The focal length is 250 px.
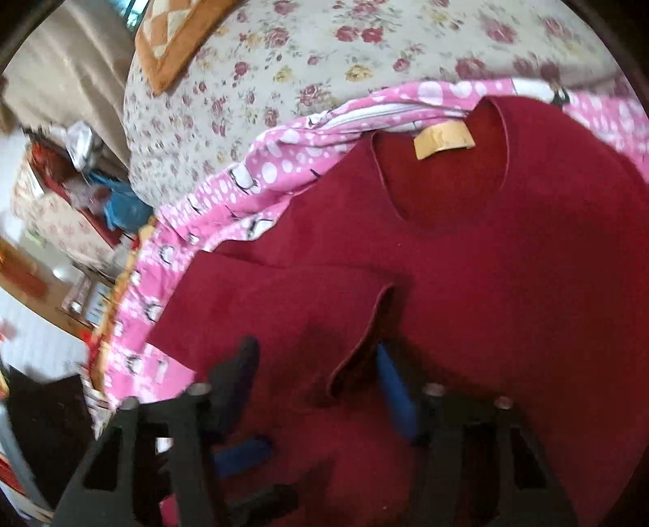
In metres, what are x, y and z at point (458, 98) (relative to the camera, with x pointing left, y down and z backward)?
(-0.099, -0.122, -0.115)

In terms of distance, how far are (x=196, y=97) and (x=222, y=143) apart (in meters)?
0.111

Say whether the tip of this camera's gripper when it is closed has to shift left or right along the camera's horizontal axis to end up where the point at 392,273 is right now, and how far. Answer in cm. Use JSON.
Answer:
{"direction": "right", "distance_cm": 4.2}

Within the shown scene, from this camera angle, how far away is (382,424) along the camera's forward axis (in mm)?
85

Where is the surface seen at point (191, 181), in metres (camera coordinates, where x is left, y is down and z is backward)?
(0.249, -0.194, -0.436)

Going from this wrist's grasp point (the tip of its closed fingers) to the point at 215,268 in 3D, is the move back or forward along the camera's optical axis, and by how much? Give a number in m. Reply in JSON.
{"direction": "forward", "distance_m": 0.099}

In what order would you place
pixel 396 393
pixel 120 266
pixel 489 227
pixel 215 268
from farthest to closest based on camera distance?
1. pixel 120 266
2. pixel 215 268
3. pixel 489 227
4. pixel 396 393

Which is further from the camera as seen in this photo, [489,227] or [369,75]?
[369,75]

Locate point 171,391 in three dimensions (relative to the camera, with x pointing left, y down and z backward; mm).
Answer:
(157, 127, -222)

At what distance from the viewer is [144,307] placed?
0.474 m

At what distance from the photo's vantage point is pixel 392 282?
0.126m

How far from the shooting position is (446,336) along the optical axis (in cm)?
9.8

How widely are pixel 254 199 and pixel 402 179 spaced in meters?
0.191

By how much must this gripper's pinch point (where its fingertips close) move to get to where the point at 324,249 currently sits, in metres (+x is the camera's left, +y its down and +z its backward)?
(-0.007, -0.056, -0.045)

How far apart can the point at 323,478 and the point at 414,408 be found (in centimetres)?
5.7

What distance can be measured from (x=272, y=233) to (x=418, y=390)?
0.679 ft

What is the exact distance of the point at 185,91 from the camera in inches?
11.85

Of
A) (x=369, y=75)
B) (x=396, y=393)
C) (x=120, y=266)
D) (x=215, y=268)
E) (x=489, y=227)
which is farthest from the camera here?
(x=120, y=266)

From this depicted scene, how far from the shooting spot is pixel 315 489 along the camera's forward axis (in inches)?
3.19

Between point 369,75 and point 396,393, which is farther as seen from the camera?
point 369,75

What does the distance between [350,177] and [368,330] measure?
12.9cm

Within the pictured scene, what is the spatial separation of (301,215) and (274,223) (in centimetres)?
8.0

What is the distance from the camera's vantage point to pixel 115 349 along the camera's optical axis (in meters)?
0.437

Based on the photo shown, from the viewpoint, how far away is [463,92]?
0.111 m

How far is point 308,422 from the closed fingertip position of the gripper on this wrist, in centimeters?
4.1

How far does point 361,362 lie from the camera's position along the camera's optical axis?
10.8cm

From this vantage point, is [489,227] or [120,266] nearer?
[489,227]
